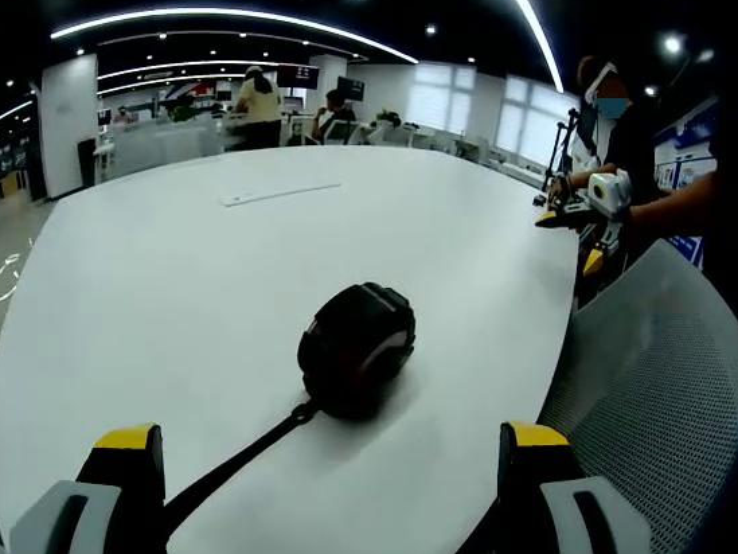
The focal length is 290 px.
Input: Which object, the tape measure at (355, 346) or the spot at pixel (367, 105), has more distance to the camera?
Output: spot at pixel (367, 105)
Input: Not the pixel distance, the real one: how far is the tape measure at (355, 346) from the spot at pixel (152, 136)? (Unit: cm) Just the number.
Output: 123.5
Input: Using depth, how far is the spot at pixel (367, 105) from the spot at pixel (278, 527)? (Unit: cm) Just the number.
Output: 795.2
